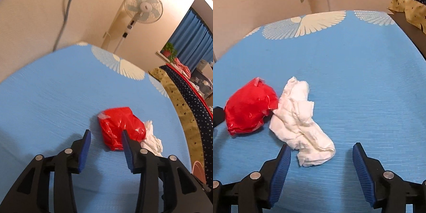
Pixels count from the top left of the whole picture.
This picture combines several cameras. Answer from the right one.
1. What depth does the camera see the wrapper located at 248,109 at (centimetres)? Tell me briefly.
It's 14.4 centimeters away.
2. Between the spot at pixel 268,49 and the spot at pixel 417,114, which is nearer the lens? Tell me briefly.
It looks like the spot at pixel 417,114 is nearer.
3. Which is at less depth: the tissue located at 301,119 or the spot at pixel 364,27? Tell me briefly.
Pretty sure it's the tissue located at 301,119.
4. From the spot at pixel 323,11, how far is the wrapper located at 248,109 (centimetres)? Tell me briefly.
About 142.3 centimeters, straight-line.
5. The spot at pixel 369,127 — depth (centimetres)? Tell me briefly.
I'd say 13.2 centimeters.
6. Estimate the distance from the camera to the spot at pixel 405,140. Use centimetres. Tell me briefly.
Its depth is about 11.5 centimeters.
7. For this image, determine the depth of the spot at pixel 416,173. Use centimetres. Tell me briefly.
About 9.3 centimeters from the camera.
8. What is the Euclidean distance between the tissue located at 301,119 and the spot at pixel 364,27 (centimetres)? Tell me briefly.
Just about 27.0 centimeters.
